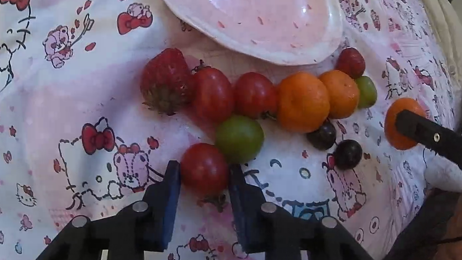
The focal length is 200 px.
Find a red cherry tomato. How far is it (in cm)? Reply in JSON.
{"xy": [204, 168], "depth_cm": 10.6}
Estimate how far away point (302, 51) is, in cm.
14.7
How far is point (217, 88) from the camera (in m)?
0.122
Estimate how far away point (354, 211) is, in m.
0.128
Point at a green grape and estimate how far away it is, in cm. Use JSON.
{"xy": [239, 138], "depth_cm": 12.1}
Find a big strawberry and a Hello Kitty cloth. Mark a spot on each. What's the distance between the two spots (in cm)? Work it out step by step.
Big strawberry: pixel (166, 79), depth ≈ 11.2 cm
Hello Kitty cloth: pixel (36, 103), depth ≈ 9.9 cm
Gap across the image ≈ 8.8 cm
Depth gap = 11.2 - 9.9 = 1.3 cm
Straight-line distance = √(gap across the image² + depth gap²) = √(8.8² + 1.3²) = 8.9 cm
